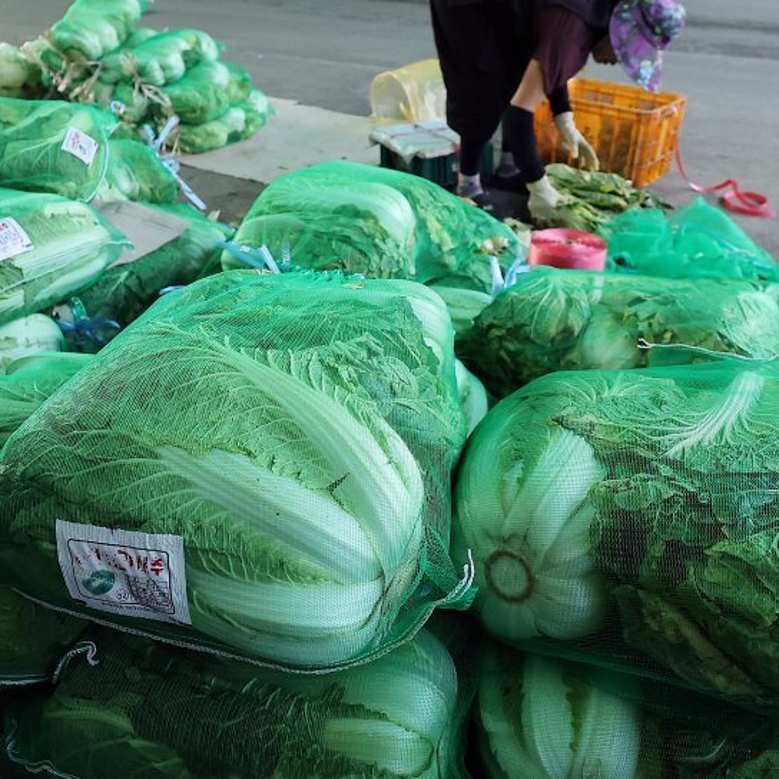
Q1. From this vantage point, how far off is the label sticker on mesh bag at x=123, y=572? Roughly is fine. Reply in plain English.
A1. I'd say 76 centimeters.

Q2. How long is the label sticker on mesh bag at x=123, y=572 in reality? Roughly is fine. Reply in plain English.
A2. It measures roughly 12 centimeters.

